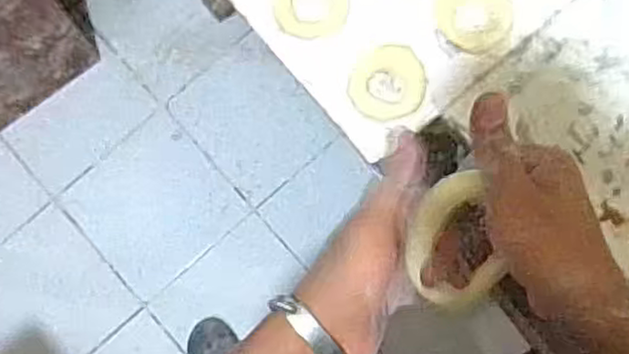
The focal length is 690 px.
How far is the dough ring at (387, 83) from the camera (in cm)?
62.9
